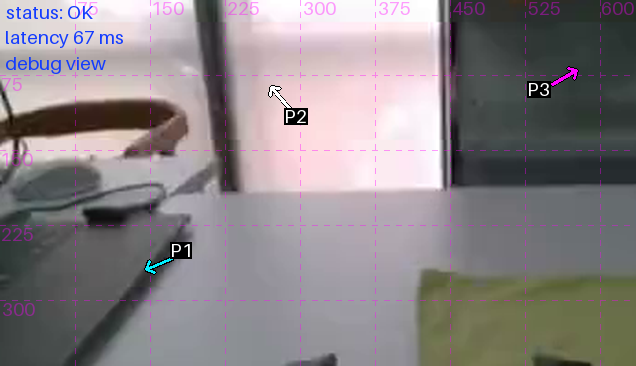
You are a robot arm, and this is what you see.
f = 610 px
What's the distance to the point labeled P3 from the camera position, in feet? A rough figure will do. approximately 5 feet
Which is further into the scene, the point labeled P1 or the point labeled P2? the point labeled P2
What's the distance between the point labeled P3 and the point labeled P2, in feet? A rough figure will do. approximately 3 feet
